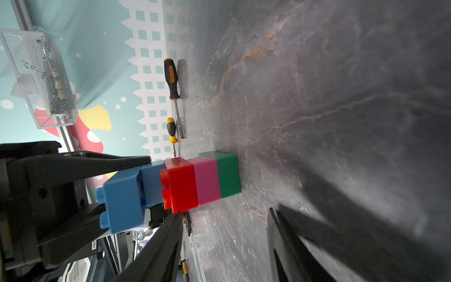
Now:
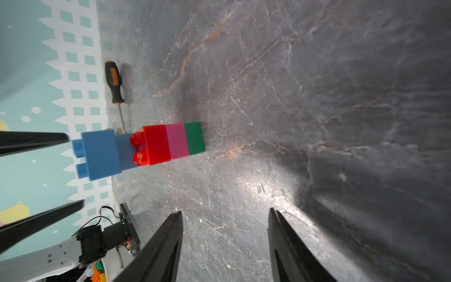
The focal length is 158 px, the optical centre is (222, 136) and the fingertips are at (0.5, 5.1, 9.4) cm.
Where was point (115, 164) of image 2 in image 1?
[134, 215]
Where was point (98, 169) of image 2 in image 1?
[118, 222]
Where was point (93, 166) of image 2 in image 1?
[113, 218]
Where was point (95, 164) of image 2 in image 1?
[116, 217]
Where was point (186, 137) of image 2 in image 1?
[218, 176]
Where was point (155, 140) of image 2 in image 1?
[180, 183]
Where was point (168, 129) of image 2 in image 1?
[196, 168]
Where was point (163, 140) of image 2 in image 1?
[190, 182]
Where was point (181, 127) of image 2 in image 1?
[213, 164]
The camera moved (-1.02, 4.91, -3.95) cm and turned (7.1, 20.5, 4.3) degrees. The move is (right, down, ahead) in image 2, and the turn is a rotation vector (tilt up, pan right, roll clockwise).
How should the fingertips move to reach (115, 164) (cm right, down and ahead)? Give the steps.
Same point in image 1: (134, 215)
Lens distortion: small
Corrected for the turn = (134, 215) rotated by (-7.1, -20.5, -4.3) degrees = (32, 289)
Disparity in y = 289 - 164 = 125 px
Pixels from centre = 289 - 136 = 153 px
Depth = (focal length * move down - pixels from centre * move ahead) / disparity = (158 * 4.91 - 153 * (-3.95)) / 125 = (775.78 - (-604.35)) / 125 = 1380.13 / 125 = 11.0 cm
Right of the camera: about -7.5 cm
Down from the camera: about 1.8 cm
Offset = (right, down, depth) - fingertips = (-7.5, 1.8, 11.0) - (0.5, 5.1, 9.4) = (-8.0, -3.3, 1.6) cm
Between the fingers? no
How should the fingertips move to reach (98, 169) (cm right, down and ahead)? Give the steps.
Same point in image 1: (118, 222)
Lens distortion: small
Corrected for the turn = (118, 222) rotated by (-7.1, -20.5, -4.3) degrees = (-3, 311)
Disparity in y = 311 - 169 = 142 px
Pixels from centre = 311 - 136 = 175 px
Depth = (focal length * move down - pixels from centre * move ahead) / disparity = (158 * 4.91 - 175 * (-3.95)) / 142 = (775.78 - (-691.25)) / 142 = 1467.03 / 142 = 10.3 cm
Right of the camera: about -8.0 cm
Down from the camera: about 2.0 cm
Offset = (right, down, depth) - fingertips = (-8.0, 2.0, 10.3) - (0.5, 5.1, 9.4) = (-8.5, -3.1, 0.9) cm
Between the fingers? no
